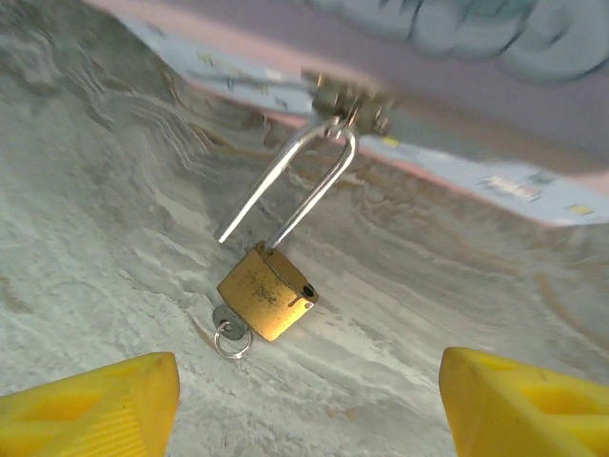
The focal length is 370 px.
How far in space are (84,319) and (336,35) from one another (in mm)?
156

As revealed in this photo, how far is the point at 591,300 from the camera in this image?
0.132 m

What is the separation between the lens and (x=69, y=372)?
16.1 cm

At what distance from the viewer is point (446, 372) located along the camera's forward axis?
0.090m

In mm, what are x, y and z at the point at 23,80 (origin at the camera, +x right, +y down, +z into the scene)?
(-130, -68, 169)

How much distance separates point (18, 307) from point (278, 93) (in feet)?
0.498

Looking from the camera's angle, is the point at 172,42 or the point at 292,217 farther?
the point at 292,217

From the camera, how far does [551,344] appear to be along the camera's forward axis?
133mm

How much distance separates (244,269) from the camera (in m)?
0.133

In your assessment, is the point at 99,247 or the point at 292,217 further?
the point at 99,247

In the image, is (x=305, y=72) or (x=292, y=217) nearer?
(x=305, y=72)

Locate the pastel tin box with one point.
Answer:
(457,152)

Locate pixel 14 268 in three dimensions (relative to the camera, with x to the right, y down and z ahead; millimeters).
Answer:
(-132, 18, 166)

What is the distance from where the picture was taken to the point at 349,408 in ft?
0.469

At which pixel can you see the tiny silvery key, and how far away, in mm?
(226, 328), 150 mm

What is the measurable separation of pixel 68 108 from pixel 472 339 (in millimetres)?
195

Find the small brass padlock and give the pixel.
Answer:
(267, 292)

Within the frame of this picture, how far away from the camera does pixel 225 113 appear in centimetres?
15.4

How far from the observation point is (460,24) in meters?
0.069

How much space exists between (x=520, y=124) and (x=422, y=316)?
90mm
